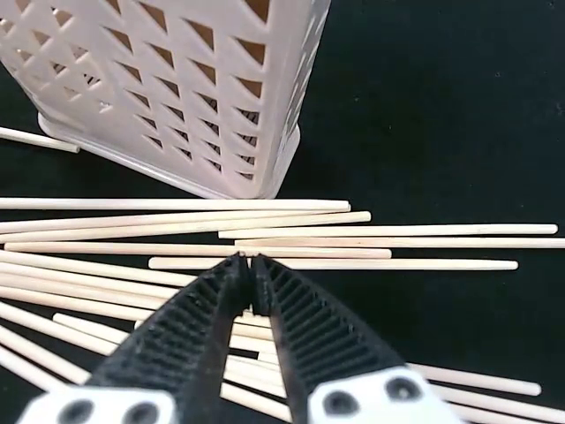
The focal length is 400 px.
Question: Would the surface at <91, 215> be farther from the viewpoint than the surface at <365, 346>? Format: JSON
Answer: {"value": true}

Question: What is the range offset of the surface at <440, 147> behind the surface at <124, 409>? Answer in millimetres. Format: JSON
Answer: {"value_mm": 173}

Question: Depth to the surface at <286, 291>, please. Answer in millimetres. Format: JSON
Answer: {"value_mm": 113}

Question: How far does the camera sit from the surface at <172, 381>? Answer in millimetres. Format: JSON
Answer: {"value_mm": 83}

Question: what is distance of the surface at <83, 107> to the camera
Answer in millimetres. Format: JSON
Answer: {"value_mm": 188}

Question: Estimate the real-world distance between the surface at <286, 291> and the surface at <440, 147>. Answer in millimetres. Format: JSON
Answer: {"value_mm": 174}

